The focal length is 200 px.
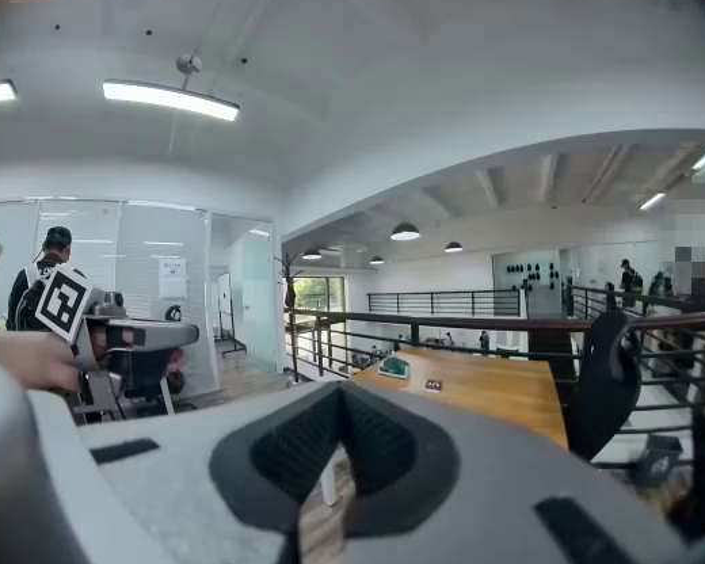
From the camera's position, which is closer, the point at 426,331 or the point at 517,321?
the point at 517,321

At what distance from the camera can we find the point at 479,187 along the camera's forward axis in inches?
178.24

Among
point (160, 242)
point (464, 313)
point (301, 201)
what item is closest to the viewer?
point (160, 242)

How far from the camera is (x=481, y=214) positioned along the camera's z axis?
5.851m

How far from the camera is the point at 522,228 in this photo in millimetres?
5129

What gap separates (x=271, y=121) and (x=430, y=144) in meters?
2.112

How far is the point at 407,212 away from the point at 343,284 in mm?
4001

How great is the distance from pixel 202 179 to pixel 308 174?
142.0 cm

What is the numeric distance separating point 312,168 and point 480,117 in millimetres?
2086

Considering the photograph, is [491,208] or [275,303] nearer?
[275,303]

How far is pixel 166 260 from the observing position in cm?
182.7

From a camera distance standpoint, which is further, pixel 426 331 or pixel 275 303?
pixel 426 331

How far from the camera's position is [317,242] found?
6.760 metres

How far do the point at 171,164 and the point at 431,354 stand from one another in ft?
11.267

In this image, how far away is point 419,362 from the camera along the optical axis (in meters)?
1.231

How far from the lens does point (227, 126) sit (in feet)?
6.925

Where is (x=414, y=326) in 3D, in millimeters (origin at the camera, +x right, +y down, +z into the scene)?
(529, 377, 1702)

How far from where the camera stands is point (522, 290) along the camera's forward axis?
5166 millimetres

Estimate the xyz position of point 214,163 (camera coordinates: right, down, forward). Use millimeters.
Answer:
(-1839, -1617, 2225)

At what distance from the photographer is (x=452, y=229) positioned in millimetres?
6514

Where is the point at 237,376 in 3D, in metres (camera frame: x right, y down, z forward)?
(-1.721, 1.424, 2.679)

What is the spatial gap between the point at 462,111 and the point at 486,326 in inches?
65.49

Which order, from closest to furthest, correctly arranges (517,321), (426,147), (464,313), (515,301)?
1. (517,321)
2. (426,147)
3. (515,301)
4. (464,313)
